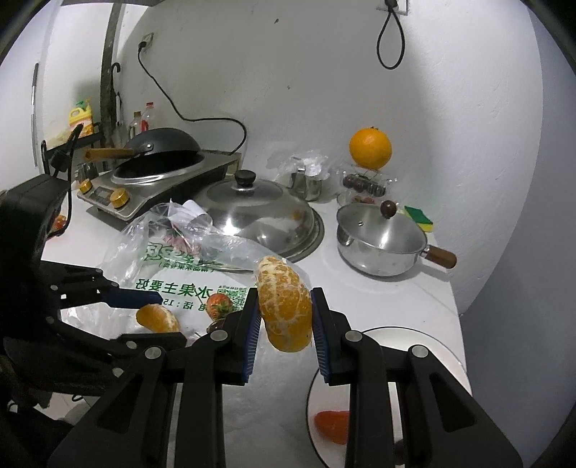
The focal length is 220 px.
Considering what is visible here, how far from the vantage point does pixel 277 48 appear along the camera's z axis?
1.562ft

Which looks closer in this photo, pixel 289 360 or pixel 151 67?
pixel 289 360

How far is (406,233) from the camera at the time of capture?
1.161 feet

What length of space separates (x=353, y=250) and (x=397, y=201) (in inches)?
13.56

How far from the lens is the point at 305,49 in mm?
456

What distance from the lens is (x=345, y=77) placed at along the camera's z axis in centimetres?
46.3

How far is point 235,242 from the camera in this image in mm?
280

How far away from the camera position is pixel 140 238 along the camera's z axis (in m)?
0.273

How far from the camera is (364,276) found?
1.113ft

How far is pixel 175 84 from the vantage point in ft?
2.100

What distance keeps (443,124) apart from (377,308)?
50.4 cm

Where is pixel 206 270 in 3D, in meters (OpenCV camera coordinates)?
(-0.120, 0.053, 0.323)

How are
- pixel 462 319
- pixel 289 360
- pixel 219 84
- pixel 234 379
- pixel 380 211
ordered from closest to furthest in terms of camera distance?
pixel 234 379 < pixel 289 360 < pixel 380 211 < pixel 462 319 < pixel 219 84

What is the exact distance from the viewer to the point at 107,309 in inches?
8.78

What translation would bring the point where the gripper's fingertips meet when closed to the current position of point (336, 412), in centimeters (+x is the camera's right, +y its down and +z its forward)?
(4.3, 11.4, 1.3)

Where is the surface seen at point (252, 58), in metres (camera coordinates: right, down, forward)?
(-0.100, -0.544, 0.515)

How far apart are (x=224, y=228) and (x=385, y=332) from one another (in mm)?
284

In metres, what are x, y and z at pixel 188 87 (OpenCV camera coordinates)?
(-0.359, -0.551, 0.632)

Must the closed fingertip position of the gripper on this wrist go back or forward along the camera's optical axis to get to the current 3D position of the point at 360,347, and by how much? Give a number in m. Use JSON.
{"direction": "back", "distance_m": 0.060}

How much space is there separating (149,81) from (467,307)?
1.616 metres

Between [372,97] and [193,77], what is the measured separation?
0.615m

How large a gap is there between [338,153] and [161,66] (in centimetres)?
82.4

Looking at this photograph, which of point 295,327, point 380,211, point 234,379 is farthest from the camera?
point 380,211

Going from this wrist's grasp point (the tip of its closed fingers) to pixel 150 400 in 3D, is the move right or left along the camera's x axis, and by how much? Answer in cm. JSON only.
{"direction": "left", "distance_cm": 4.0}

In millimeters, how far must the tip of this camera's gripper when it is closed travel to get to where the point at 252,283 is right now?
189

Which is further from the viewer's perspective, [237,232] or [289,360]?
[237,232]

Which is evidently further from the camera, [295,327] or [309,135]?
[309,135]
